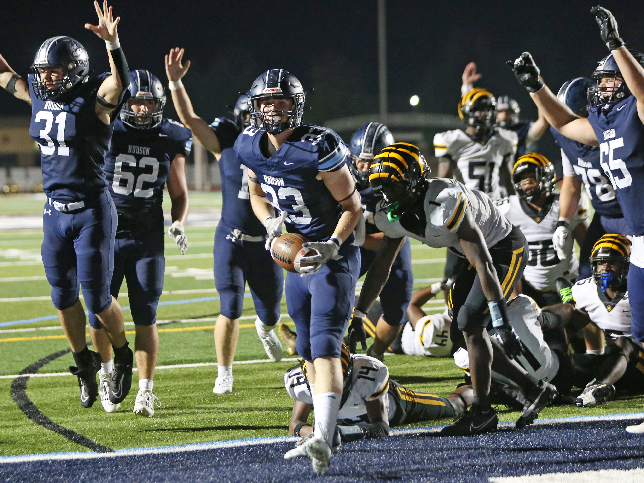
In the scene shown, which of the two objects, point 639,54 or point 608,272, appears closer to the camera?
point 639,54

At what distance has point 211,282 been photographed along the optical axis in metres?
20.0

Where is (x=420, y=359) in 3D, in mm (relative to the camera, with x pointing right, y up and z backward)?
(757, -904, -11274)

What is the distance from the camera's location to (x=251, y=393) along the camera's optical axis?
9.48 m

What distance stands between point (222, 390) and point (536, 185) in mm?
3450

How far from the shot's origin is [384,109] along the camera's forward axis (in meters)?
48.1

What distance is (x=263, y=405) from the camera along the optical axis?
29.1 ft

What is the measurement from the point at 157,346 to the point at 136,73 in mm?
1743

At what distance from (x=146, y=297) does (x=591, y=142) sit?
3004 millimetres

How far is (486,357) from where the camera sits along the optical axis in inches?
297

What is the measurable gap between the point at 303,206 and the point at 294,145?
314 millimetres

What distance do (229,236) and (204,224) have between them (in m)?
28.5

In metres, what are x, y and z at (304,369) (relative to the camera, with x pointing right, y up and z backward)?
(-0.09, -0.64, -7.39)

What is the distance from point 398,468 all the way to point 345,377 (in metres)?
0.87

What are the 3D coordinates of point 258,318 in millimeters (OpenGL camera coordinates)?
(-449, -546, -10515)

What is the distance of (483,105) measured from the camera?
46.0 feet

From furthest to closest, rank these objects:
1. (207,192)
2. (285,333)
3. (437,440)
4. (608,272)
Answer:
(207,192) → (285,333) → (608,272) → (437,440)

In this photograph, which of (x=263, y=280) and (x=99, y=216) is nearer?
(x=99, y=216)

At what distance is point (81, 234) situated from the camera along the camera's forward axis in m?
8.39

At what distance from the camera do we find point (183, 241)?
9499mm

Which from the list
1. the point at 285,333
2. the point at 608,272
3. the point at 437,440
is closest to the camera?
the point at 437,440

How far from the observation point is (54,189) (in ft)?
27.9

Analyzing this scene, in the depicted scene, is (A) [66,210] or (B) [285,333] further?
(B) [285,333]
